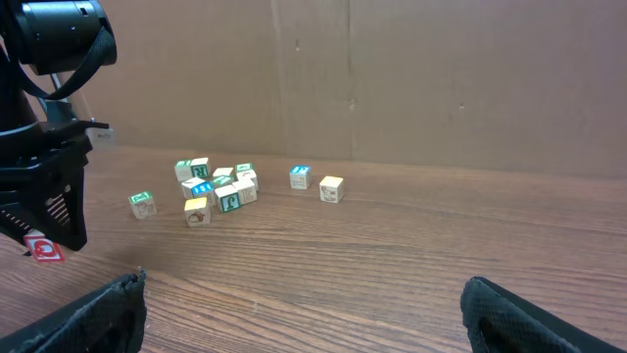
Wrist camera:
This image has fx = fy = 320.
**Question:** how far ahead of the gripper tips is the white cube at pixel [331, 184] along its axis
Use mm. Number only.
**Answer:** 370

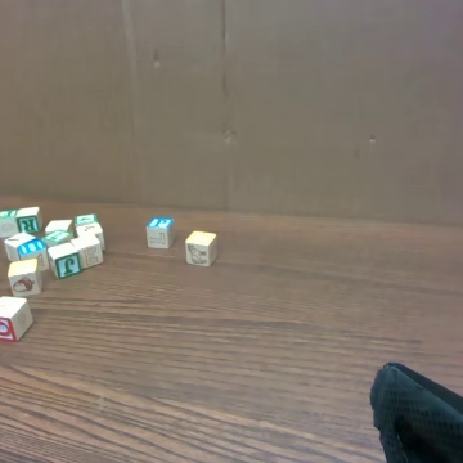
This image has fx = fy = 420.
**Question:** how far ahead of the gripper tips is the white cube at pixel [201, 242] along its axis
Use mm. Number only.
**Answer:** 371

